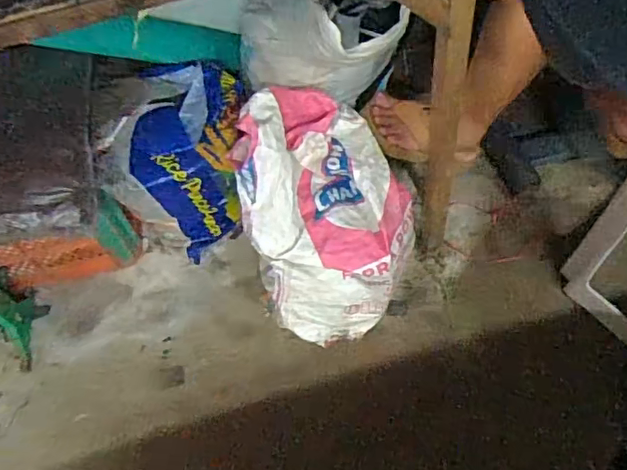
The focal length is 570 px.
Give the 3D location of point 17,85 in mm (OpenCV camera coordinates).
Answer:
(-484, -245, 977)

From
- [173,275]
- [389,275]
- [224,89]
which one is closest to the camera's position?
[389,275]

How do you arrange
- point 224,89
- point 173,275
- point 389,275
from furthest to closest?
point 173,275, point 224,89, point 389,275

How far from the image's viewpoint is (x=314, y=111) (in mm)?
1019

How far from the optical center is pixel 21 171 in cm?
92.7

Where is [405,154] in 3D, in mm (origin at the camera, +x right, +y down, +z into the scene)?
(180, -157, 1111)

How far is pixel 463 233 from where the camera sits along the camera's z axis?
48.62 inches

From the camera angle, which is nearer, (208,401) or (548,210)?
(208,401)

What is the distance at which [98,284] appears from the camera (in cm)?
126.0

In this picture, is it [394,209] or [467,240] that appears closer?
[394,209]

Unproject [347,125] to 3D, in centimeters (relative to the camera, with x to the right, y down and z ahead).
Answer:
(6.3, -20.3, 106.2)

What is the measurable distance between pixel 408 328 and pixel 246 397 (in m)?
0.340

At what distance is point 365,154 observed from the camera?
1020 millimetres

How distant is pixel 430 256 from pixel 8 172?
30.83 inches

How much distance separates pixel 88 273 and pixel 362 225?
634mm

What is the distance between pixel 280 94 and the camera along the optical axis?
1.012 m

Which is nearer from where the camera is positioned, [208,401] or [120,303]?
[208,401]

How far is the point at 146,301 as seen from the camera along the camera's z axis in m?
1.231

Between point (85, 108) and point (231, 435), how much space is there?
641 millimetres

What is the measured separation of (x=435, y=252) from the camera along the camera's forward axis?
1.206 m

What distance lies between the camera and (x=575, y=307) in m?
1.098

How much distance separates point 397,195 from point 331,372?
0.366 metres

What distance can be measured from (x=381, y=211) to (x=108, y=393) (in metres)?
0.631
